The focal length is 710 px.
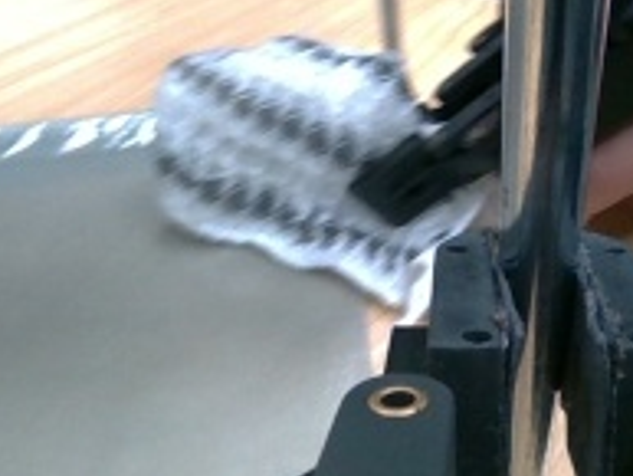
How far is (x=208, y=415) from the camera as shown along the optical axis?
227 millimetres

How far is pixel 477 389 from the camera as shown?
0.254 ft

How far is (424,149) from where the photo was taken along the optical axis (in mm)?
240

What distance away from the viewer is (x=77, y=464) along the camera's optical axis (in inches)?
8.70

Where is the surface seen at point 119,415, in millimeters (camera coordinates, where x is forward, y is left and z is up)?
(233, 58, -54)

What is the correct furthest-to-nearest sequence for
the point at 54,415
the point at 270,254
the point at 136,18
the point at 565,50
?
1. the point at 136,18
2. the point at 270,254
3. the point at 54,415
4. the point at 565,50

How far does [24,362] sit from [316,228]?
107mm

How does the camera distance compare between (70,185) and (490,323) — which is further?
(70,185)

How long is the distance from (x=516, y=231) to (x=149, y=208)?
25.1 centimetres

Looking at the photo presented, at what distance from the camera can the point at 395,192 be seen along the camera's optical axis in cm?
25.0

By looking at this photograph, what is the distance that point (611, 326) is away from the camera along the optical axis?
0.077 meters

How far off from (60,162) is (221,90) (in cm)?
11.8

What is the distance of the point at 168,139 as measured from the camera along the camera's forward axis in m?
0.285

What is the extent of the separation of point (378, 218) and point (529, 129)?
182 mm

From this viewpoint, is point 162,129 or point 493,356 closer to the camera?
point 493,356

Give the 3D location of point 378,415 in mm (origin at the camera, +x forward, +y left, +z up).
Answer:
(69, -6, -17)

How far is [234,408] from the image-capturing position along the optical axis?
0.745 feet

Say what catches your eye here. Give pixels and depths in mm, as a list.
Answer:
- chrome corner post [559,54]: 72 mm
- cloth [270,159]: 272 mm
